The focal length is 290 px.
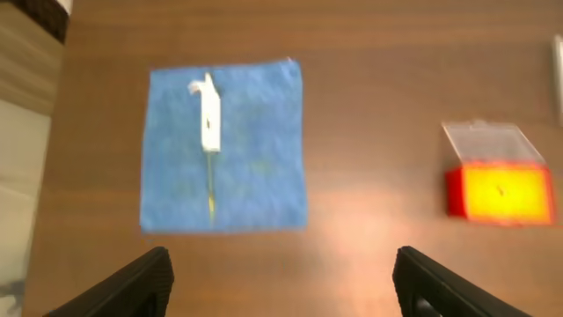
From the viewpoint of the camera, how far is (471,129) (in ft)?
1.642

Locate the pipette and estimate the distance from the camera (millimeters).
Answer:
(209, 119), 511 millimeters

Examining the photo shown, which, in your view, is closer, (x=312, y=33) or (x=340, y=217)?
(x=340, y=217)

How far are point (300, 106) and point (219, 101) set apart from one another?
0.153 m

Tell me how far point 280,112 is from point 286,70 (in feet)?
0.270

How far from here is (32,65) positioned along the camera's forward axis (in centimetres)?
58.3

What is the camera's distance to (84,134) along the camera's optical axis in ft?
1.798

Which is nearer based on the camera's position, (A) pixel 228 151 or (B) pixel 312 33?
(A) pixel 228 151

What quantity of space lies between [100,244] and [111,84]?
12.14 inches

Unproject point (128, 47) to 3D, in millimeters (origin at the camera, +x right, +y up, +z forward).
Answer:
(-301, 231, 582)

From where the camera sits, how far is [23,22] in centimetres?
59.0

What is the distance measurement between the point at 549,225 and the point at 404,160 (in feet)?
0.807

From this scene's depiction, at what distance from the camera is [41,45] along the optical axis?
1.957 feet

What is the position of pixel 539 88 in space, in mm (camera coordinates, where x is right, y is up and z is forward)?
(474, 127, 508)

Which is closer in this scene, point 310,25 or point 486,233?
point 486,233

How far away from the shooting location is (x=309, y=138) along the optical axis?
0.517 metres

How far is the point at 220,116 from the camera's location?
0.534m

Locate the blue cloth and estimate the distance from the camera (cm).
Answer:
(256, 158), 51.4 cm

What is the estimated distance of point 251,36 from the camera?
1.865 ft
